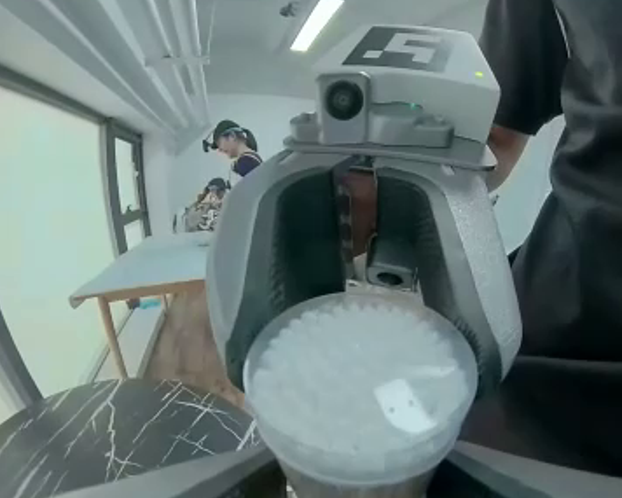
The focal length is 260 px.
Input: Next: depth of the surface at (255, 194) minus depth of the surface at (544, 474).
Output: 7 cm
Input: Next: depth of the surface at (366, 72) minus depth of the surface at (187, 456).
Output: -22 cm
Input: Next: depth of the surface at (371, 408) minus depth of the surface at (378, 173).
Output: -6 cm
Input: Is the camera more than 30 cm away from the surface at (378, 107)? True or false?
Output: false
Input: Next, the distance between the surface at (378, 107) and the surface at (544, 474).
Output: 16 cm
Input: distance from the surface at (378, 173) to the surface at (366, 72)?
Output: 5 cm
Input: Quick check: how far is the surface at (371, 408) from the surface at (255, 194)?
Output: 9 cm
